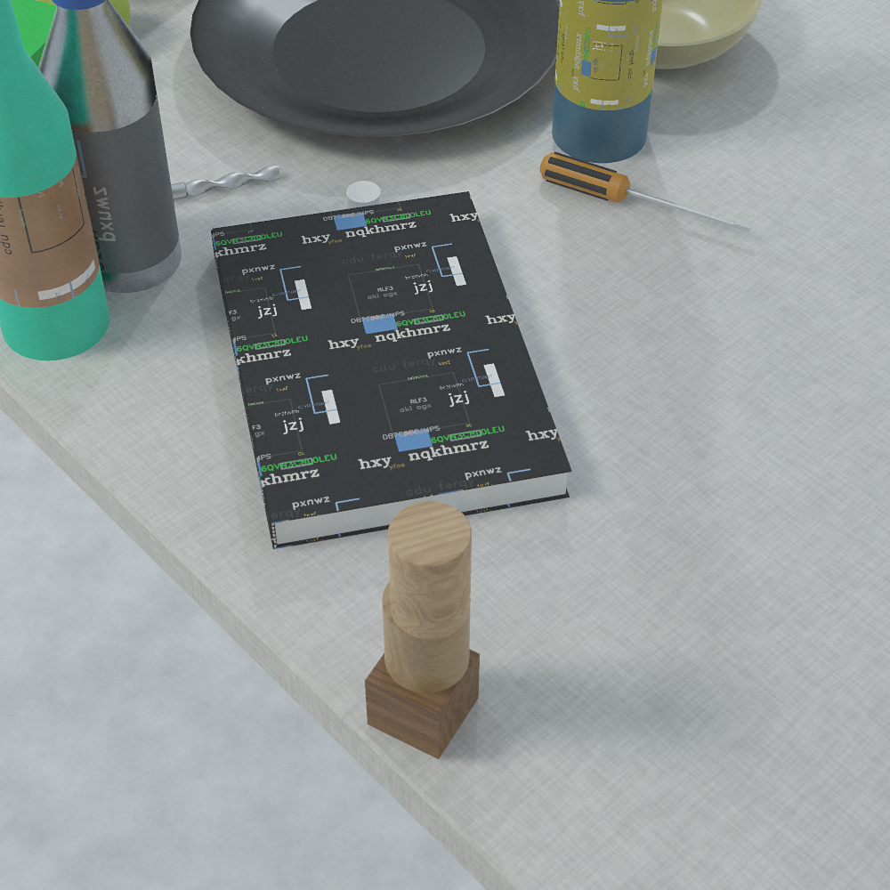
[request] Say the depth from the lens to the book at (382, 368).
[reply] approx. 86.9 cm
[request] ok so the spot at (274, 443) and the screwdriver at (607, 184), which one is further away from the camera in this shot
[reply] the screwdriver at (607, 184)
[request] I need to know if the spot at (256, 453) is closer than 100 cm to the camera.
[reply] yes
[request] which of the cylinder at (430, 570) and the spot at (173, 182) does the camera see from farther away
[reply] the spot at (173, 182)
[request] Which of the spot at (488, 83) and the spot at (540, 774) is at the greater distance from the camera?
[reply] the spot at (488, 83)
